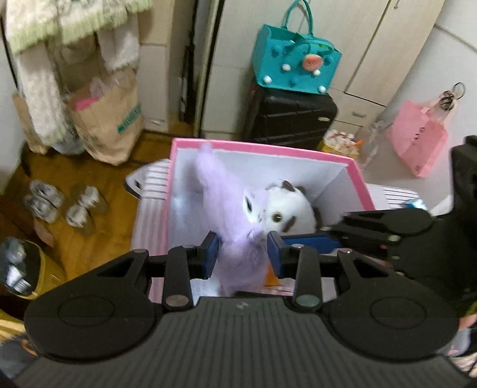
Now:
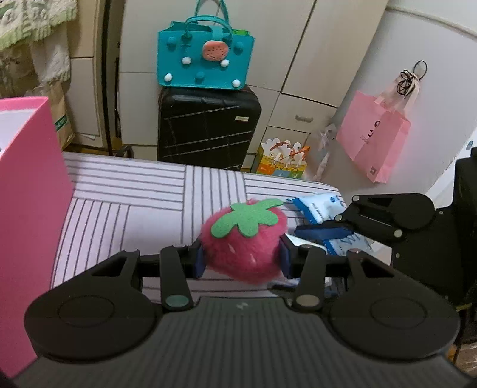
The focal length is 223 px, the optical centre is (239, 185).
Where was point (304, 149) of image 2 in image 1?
[359, 143]
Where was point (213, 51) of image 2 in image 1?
[312, 64]
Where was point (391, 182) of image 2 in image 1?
[429, 178]
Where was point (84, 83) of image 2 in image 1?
[154, 70]
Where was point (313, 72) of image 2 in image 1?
[372, 77]
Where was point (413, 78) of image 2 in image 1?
[453, 97]
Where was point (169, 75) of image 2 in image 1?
[268, 78]
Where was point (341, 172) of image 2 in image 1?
[387, 164]
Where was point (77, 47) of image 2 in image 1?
[148, 33]
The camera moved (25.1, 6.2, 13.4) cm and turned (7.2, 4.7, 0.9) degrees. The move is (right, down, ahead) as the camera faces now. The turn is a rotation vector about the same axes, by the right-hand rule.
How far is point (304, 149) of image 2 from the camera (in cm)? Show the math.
Match in image 1: (359, 143)
Lens distortion: too large to triangulate
Depth ≈ 104.2 cm
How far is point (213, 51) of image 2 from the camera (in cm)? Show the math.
Match in image 1: (312, 64)
Lens distortion: too large to triangulate
Depth ≈ 54.1 cm
